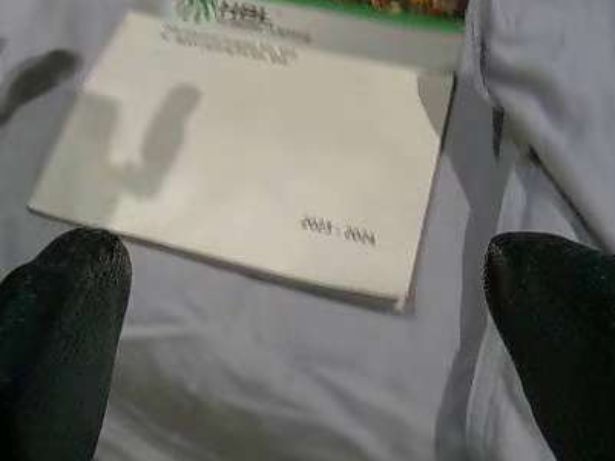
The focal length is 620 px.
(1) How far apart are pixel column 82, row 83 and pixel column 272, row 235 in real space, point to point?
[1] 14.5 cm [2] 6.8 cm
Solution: 1
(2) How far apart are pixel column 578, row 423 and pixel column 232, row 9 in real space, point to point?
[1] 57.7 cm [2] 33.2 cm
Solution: 2
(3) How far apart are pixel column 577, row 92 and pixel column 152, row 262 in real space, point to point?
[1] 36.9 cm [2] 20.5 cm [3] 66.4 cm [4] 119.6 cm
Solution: 2
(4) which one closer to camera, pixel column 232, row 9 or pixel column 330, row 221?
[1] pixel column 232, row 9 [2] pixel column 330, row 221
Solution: 2
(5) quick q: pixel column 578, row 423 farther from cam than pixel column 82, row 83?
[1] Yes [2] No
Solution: 2
